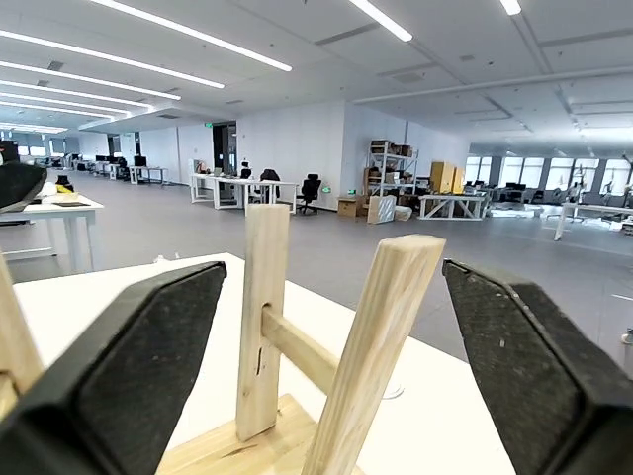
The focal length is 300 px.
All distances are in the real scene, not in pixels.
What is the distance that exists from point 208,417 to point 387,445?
191mm

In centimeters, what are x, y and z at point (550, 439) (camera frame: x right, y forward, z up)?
(4.1, 5.4, -3.4)

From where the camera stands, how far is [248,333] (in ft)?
0.810

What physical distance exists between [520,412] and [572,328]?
2.1cm

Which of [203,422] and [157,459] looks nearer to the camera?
[157,459]

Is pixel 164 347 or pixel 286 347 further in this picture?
pixel 286 347

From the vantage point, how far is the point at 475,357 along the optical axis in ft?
0.265

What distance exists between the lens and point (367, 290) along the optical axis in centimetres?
12.3

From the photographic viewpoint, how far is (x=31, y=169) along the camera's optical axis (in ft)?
0.619

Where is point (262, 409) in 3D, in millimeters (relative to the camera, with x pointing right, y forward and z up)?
(-60, 289, -151)

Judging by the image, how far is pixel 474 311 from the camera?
0.080 m

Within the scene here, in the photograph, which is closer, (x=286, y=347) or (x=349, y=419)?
(x=349, y=419)

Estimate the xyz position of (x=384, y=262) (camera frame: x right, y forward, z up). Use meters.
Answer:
(0.023, 0.116, -0.004)

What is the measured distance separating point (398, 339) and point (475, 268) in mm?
67

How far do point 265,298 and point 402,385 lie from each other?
25.9 centimetres

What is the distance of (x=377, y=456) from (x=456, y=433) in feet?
0.313

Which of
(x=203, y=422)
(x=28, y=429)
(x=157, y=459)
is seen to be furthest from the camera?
(x=203, y=422)

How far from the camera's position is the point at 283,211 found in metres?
0.224

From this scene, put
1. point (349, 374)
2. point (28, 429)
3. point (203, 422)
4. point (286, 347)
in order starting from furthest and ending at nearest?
point (203, 422)
point (286, 347)
point (349, 374)
point (28, 429)

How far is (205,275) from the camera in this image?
3.46 inches

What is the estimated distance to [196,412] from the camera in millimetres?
330

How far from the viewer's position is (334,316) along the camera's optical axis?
57.9 centimetres

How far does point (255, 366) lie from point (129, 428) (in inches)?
8.53
